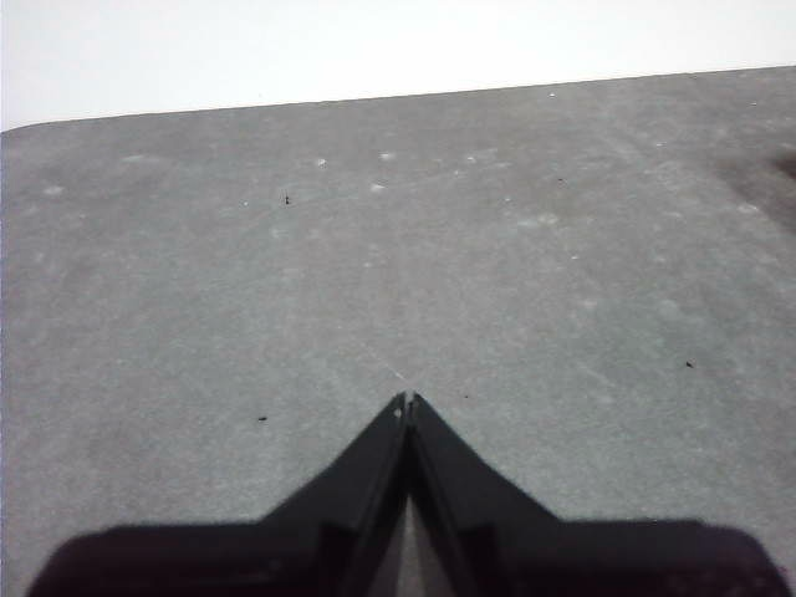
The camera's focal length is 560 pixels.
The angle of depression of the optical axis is 35°.
